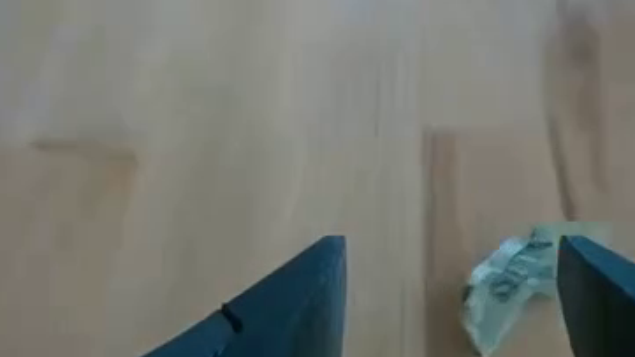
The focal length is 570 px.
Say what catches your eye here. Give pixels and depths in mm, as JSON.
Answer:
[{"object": "crumpled packet", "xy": [507, 284], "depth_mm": 152}]

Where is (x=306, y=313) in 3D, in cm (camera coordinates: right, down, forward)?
(-0.1, 1.8, 7.6)

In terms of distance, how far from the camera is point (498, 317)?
15.2 cm

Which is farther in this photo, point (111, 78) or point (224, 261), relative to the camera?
point (111, 78)

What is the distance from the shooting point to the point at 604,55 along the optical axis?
199mm

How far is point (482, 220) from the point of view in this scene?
0.169 metres

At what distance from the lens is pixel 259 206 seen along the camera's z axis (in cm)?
17.7

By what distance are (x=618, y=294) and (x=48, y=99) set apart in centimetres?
18.5

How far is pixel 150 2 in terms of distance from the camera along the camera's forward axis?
223 mm

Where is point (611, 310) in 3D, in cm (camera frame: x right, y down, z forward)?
(4.4, 2.0, 8.2)

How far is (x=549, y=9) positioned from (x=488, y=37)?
3.1cm

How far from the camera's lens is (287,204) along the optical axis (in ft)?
0.580

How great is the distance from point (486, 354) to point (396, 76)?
0.098 m

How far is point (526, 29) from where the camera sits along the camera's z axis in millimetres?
208

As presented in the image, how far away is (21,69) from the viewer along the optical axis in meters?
0.210

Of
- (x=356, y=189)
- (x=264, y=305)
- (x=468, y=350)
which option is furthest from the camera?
(x=356, y=189)

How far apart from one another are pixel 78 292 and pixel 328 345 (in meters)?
0.101

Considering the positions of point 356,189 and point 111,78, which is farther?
point 111,78
